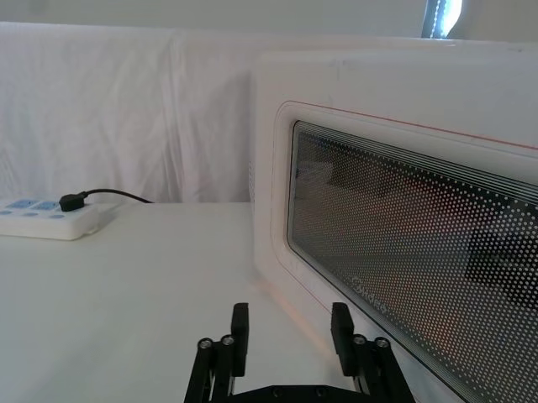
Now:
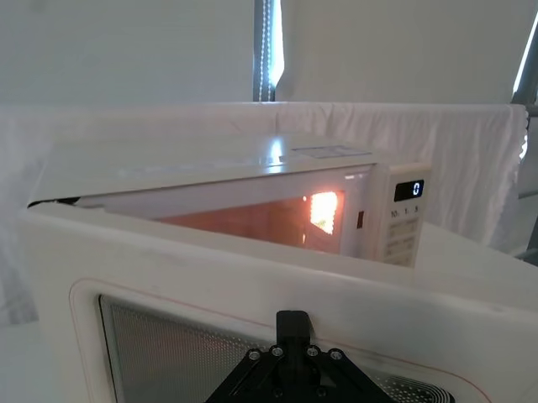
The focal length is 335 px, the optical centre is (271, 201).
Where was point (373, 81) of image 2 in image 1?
out of view
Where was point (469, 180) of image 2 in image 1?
out of view
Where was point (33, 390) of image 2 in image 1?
[221, 237]
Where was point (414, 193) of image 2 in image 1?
out of view
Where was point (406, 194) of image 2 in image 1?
out of view
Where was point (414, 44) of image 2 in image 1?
out of view
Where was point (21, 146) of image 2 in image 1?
[228, 62]
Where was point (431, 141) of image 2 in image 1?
out of view
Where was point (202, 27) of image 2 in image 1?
out of view
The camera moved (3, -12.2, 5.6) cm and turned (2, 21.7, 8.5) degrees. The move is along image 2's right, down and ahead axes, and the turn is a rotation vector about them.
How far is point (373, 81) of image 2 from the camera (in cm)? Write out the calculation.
Match in image 1: out of view, so can't triangulate
Depth ~ 102.9 cm
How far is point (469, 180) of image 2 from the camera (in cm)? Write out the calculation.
Match in image 1: out of view, so can't triangulate
Depth ~ 108.4 cm
